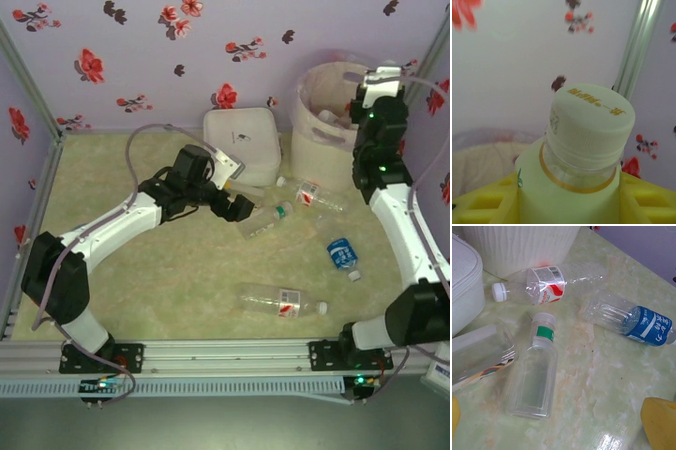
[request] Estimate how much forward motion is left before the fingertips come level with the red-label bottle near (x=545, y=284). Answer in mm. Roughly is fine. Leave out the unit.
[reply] 251
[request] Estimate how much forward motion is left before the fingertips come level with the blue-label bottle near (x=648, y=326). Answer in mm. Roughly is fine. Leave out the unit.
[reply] 233
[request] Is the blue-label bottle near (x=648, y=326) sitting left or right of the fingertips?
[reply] right
